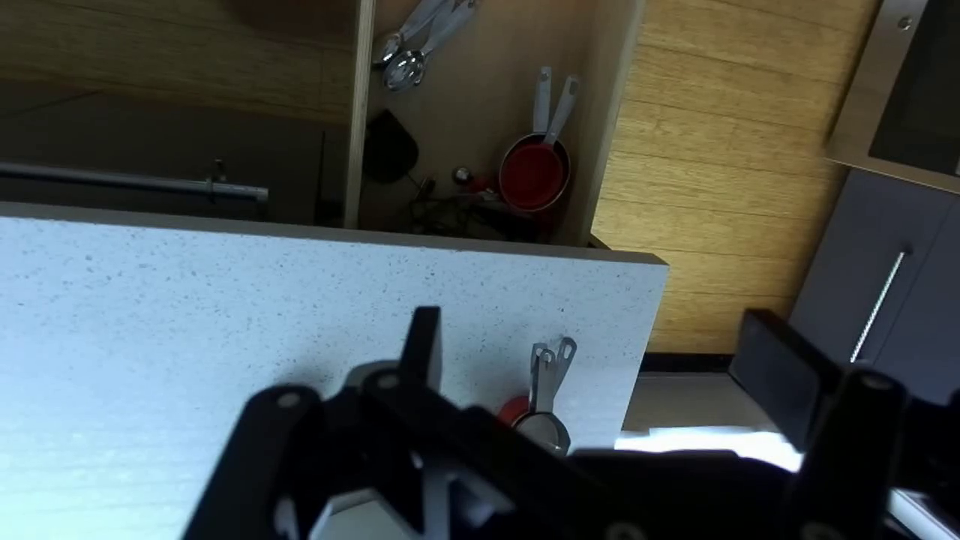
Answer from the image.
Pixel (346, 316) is 0.00 m above the work surface.
